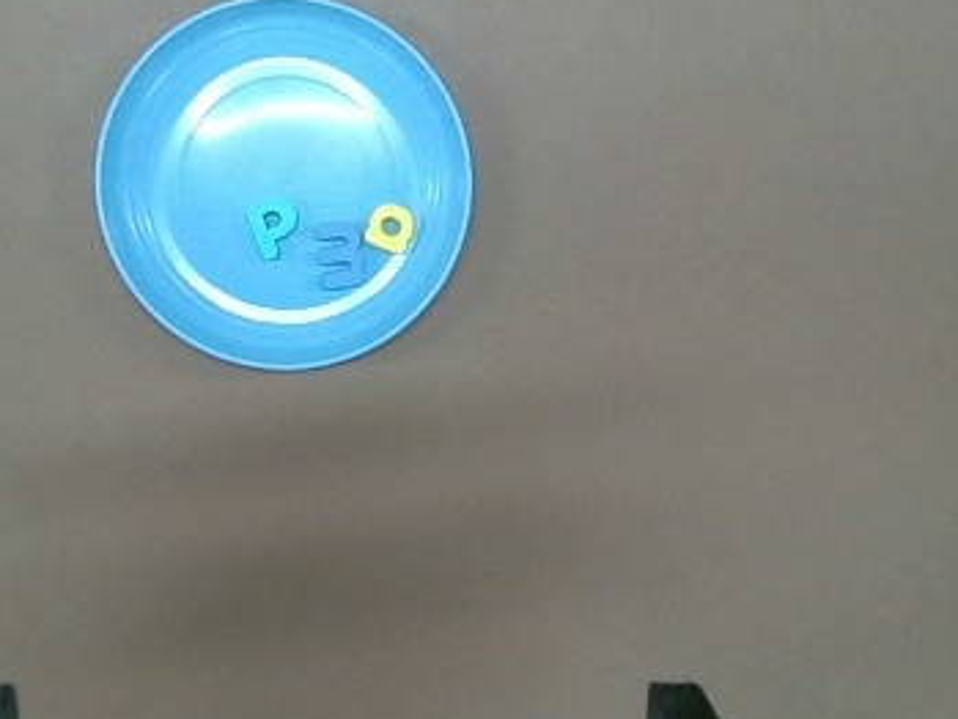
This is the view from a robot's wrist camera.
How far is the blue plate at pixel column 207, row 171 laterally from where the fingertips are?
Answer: left: 0.097 metres
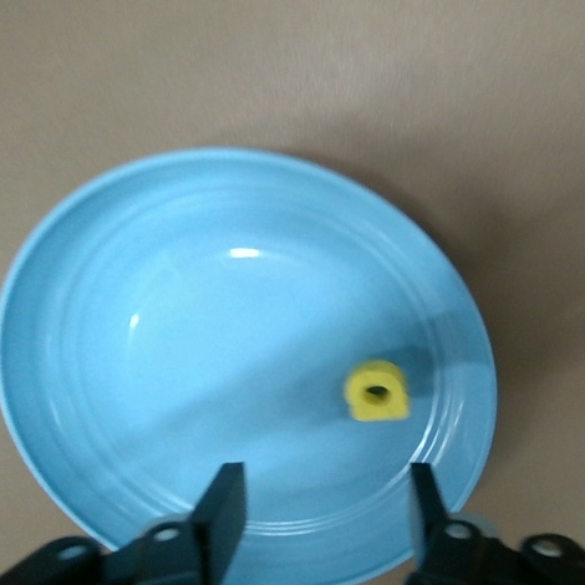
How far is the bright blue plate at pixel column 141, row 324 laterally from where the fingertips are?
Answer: left: 0.080 metres
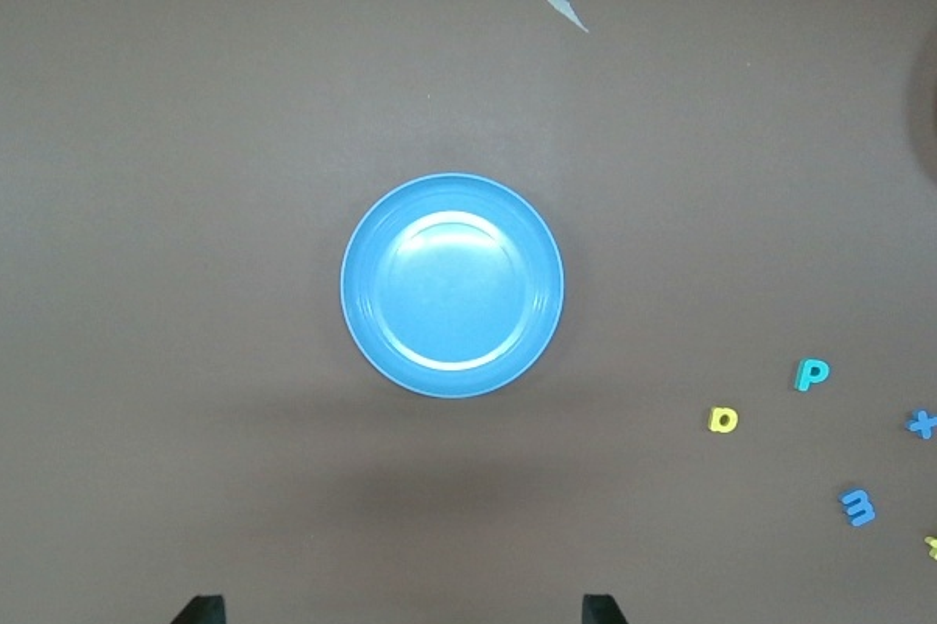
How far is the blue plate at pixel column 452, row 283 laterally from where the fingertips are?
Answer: right: 0.017 metres
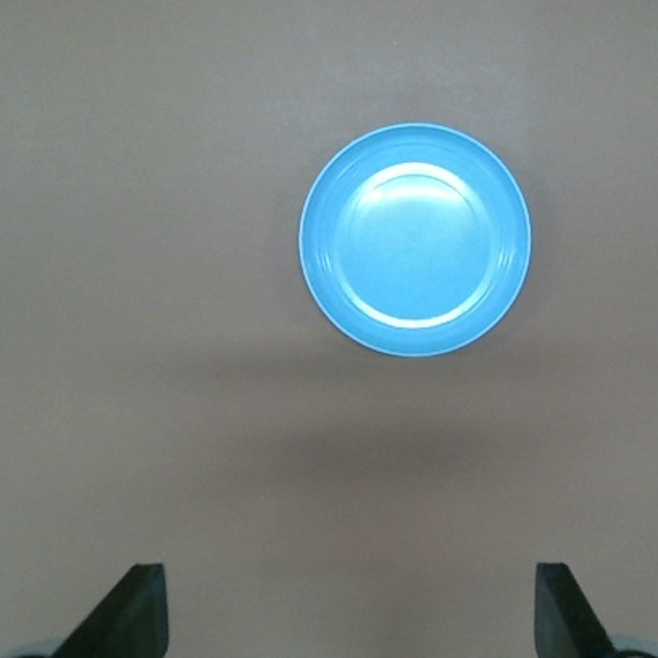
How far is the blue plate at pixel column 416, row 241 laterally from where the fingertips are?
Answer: right: 0.031 metres
